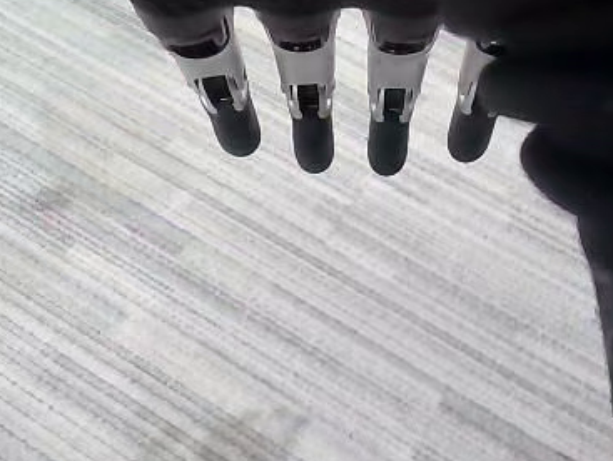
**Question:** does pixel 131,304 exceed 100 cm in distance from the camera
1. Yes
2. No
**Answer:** 2

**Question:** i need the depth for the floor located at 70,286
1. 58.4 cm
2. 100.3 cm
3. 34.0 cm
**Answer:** 1

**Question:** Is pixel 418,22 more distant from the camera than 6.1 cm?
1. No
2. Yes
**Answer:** 2

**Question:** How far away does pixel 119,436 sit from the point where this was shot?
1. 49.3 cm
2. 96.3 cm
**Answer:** 1

